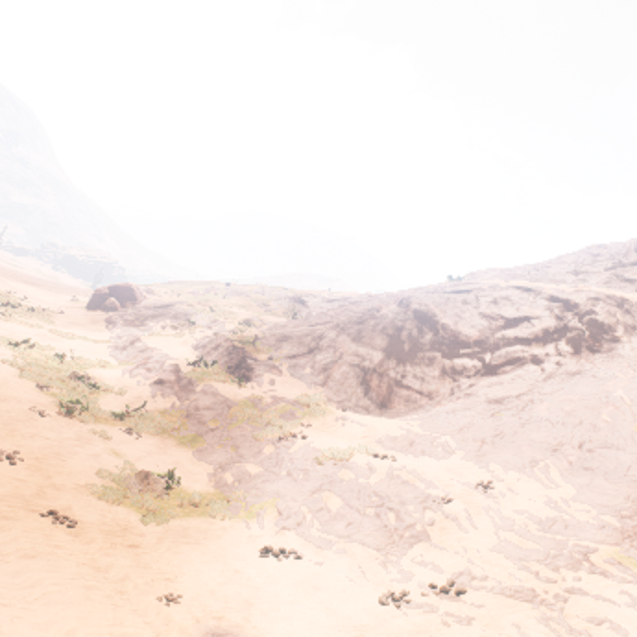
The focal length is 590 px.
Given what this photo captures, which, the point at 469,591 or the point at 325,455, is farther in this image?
the point at 325,455

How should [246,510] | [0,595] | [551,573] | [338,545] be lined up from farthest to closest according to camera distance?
[246,510] > [338,545] > [551,573] > [0,595]

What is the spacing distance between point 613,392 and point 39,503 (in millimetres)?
15838

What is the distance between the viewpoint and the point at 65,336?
30675 mm

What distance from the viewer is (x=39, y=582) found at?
901cm

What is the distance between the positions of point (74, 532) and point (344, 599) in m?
4.96

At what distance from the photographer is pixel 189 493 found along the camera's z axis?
1507 centimetres

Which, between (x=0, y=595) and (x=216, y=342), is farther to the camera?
(x=216, y=342)

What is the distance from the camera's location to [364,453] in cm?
1731

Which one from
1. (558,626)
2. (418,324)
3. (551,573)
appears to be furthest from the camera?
(418,324)

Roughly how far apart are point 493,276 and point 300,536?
32.1m

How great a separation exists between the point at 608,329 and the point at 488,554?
45.0 feet

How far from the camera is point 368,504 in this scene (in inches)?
563

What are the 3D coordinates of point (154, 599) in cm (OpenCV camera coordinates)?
(-253, 420, 939)

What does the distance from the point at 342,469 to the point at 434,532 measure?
3.25 metres

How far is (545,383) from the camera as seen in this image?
20832 millimetres

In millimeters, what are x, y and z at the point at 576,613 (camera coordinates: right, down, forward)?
(3956, 4494, 10087)

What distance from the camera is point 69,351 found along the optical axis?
1087 inches

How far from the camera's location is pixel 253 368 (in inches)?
1036

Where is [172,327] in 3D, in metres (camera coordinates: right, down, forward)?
(-8.82, 0.43, 35.16)

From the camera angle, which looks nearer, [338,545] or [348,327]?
[338,545]

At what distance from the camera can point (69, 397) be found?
64.9ft

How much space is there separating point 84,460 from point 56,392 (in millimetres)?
6083
